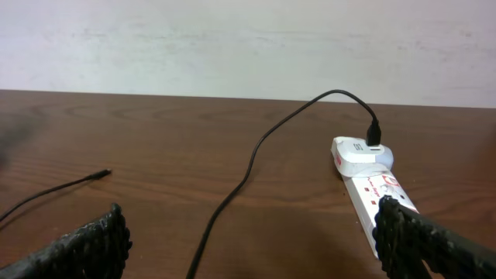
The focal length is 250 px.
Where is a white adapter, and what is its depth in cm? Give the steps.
Pixel: (362, 161)
Edges: (351, 199), (396, 180)
Apparent size = sqrt((396 - 351)^2 + (199 - 180)^2) = 49 px
Real size: about 6.5 cm
Depth = focal length * real size / apparent size = 250 * 6.5 / 49 = 33.2 cm
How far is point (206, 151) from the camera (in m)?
0.430
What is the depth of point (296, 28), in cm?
53.6
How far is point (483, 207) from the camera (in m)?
0.327
